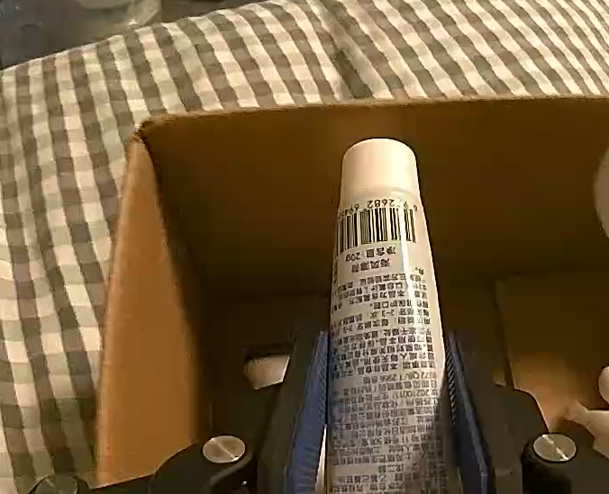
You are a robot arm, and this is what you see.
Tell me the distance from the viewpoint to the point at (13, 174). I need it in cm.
25.7 centimetres

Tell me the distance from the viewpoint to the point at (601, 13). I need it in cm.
33.9 centimetres

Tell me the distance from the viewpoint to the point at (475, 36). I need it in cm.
30.4 centimetres

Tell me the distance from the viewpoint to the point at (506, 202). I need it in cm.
17.8 centimetres

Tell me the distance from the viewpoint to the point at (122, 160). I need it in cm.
26.1 centimetres

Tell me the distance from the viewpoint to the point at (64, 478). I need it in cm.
7.5 centimetres

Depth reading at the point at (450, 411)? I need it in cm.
10.4 centimetres

